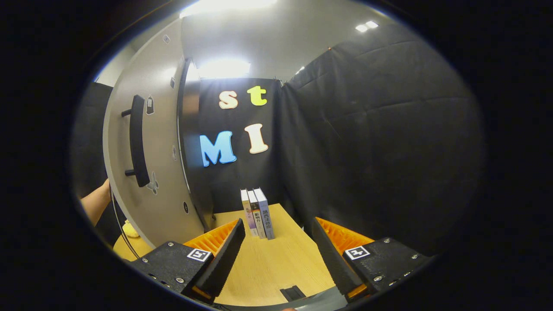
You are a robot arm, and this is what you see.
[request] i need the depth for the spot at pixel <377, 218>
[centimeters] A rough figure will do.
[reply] 49
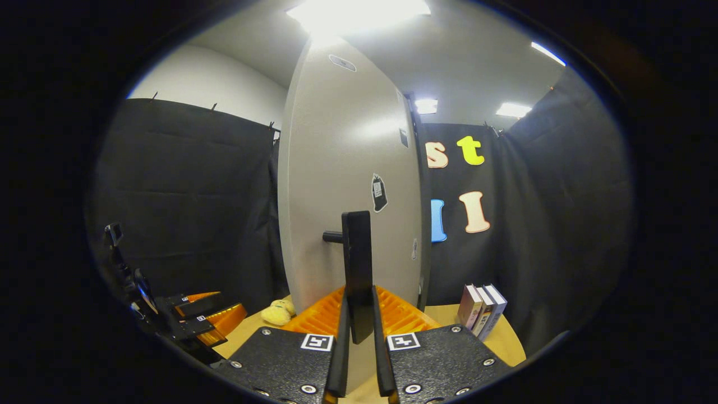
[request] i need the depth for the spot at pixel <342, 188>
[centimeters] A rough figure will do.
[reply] 17
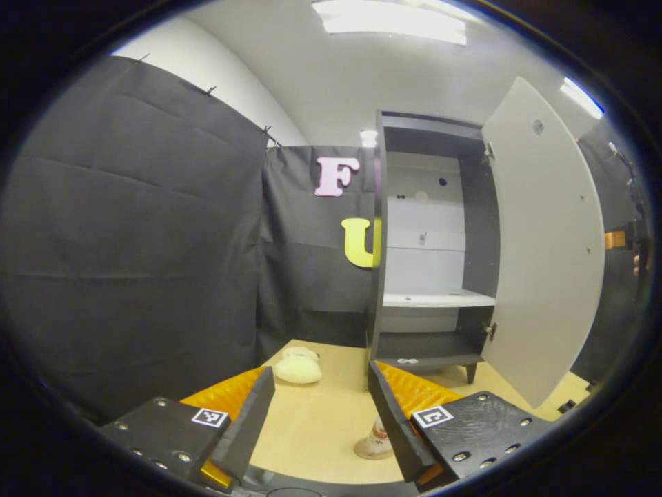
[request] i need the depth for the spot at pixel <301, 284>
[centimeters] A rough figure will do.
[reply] 114
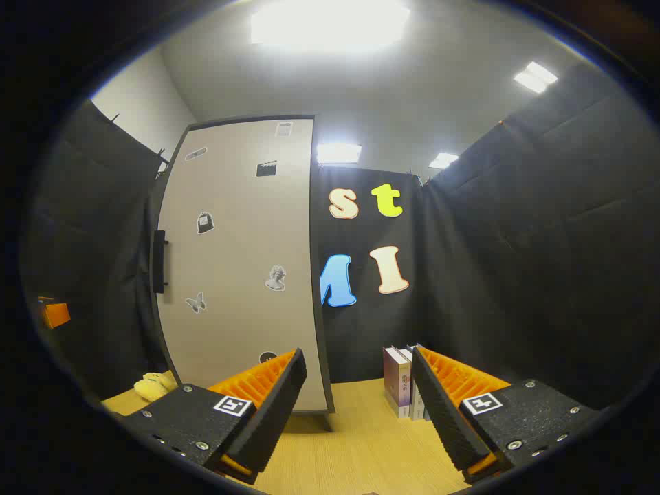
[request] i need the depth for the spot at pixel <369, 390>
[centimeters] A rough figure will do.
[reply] 63
